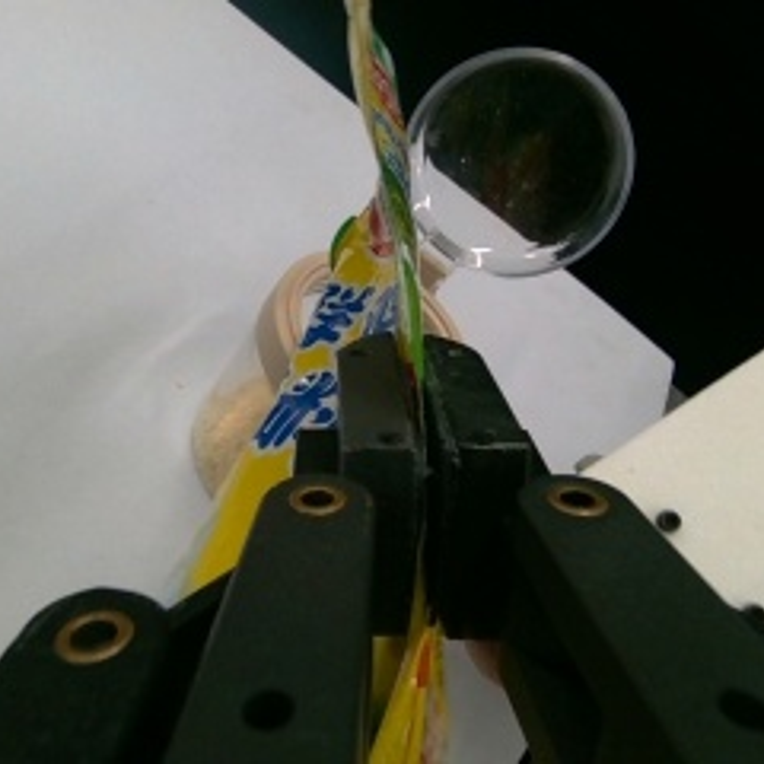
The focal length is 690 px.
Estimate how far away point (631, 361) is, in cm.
48.0
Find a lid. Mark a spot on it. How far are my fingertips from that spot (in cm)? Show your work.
Where the fingertips would meet: pixel (393, 428), depth ~ 11.4 cm
Lid: pixel (520, 163), depth ~ 24.8 cm
Ahead = object depth - fingertip depth = 24.8 - 11.4 = 13.4 cm
Right of the fingertips ~ 5.7 cm
Down from the fingertips ~ -8.6 cm
Distance = sqrt(ahead**2 + right**2 + down**2) = sqrt(13.4**2 + 5.7**2 + (-8.6)**2) = 16.9 cm
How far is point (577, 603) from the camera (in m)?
0.06
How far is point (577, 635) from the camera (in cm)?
6.0
